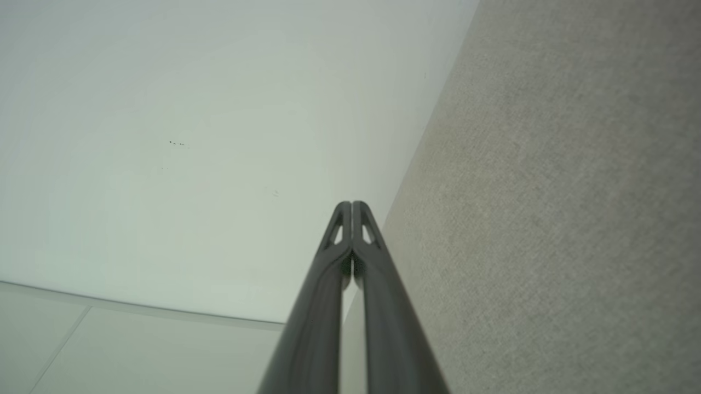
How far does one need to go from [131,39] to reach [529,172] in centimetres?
61.9

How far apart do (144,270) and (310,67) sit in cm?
68.9

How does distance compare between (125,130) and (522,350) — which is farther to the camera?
(125,130)

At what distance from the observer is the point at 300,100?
51.9 cm

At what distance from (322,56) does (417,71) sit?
0.177 meters

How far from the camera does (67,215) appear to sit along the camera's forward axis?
0.620 metres

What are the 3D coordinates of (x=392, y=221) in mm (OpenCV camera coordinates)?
(72, 45, 441)

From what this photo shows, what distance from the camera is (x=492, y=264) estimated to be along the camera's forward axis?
0.651 ft

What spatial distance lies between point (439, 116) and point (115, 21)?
0.550 m

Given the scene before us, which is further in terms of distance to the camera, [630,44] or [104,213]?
[104,213]

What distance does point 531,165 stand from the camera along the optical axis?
182 mm

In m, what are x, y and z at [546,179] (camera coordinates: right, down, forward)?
(0.125, -0.009, 0.168)

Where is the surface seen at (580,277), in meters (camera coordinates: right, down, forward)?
(0.123, 0.044, 0.139)

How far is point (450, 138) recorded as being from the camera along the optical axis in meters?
0.301

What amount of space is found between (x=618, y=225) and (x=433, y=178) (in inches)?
7.89

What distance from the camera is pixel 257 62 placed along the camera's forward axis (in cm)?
48.2

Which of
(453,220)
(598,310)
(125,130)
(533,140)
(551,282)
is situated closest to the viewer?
(598,310)

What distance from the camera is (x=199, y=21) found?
0.444 m

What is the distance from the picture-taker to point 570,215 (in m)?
0.150

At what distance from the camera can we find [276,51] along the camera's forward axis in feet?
1.554

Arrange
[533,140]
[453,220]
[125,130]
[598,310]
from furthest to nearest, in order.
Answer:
[125,130] > [453,220] > [533,140] > [598,310]

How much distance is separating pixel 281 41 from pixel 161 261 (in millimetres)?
629

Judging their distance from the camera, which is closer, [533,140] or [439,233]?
[533,140]
